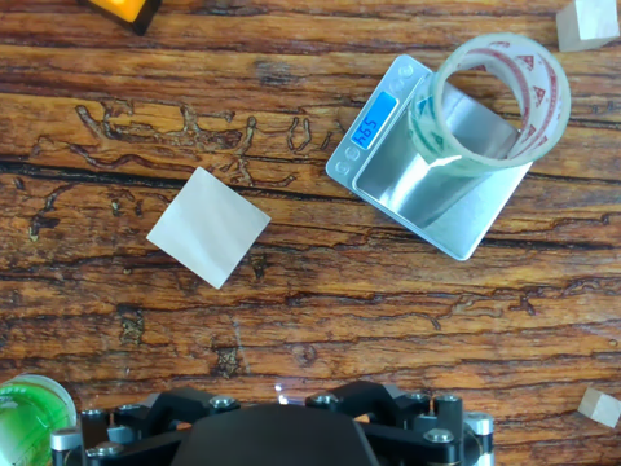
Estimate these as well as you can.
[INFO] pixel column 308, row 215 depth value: 44 centimeters
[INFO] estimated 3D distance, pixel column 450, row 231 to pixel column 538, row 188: 8 centimeters
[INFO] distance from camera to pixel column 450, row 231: 44 centimeters
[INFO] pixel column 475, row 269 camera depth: 45 centimeters
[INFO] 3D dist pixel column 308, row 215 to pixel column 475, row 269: 13 centimeters
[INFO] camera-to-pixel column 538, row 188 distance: 46 centimeters
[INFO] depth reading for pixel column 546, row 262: 46 centimeters
